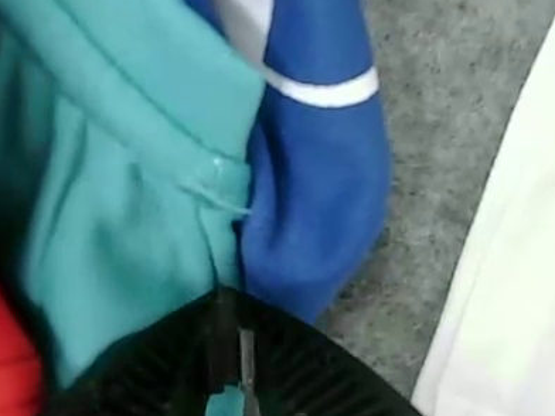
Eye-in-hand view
Of point (181,94) and point (336,253), nearest the camera position is point (181,94).
The blue-and-white shirt at (310,82) is at a depth of 9 cm.
Straight-line distance, point (194,41) to the blue-and-white shirt at (310,82): 2 cm.
The teal shirt at (99,153) is at a depth of 9 cm.
In the comparison between point (360,119) and point (516,162), the closer to the camera is point (360,119).
